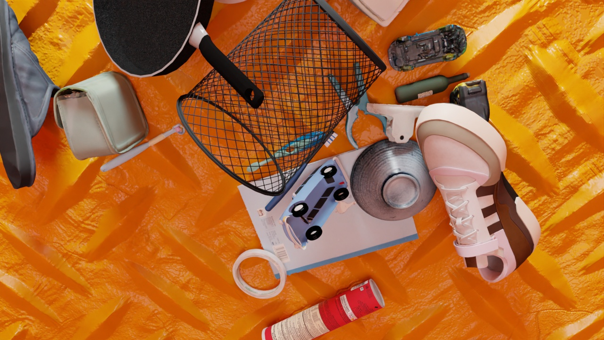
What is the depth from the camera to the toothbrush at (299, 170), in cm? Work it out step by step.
Edges: (335, 132), (266, 210)
True size across the view ~ 16.1 cm
Size in pixels = sqrt((335 - 266)**2 + (210 - 132)**2) = 104 px
Focal length ~ 430 px
Depth = focal length * true size / size in pixels = 430 * 16.1 / 104 = 66.6 cm
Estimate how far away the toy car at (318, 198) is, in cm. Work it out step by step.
Edges: (340, 163), (286, 236)
True size across the view ~ 13.0 cm
Size in pixels = sqrt((340 - 286)**2 + (236 - 163)**2) = 91 px
Depth = focal length * true size / size in pixels = 430 * 13.0 / 91 = 61.4 cm
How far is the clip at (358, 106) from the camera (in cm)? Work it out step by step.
Edges: (353, 66), (385, 132)
True size across the view ~ 10.7 cm
Size in pixels = sqrt((385 - 353)**2 + (132 - 66)**2) = 73 px
Depth = focal length * true size / size in pixels = 430 * 10.7 / 73 = 63.0 cm
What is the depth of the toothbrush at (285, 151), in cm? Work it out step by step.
Edges: (247, 170), (323, 132)
True size across the view ~ 13.3 cm
Size in pixels = sqrt((323 - 247)**2 + (170 - 132)**2) = 85 px
Depth = focal length * true size / size in pixels = 430 * 13.3 / 85 = 67.3 cm
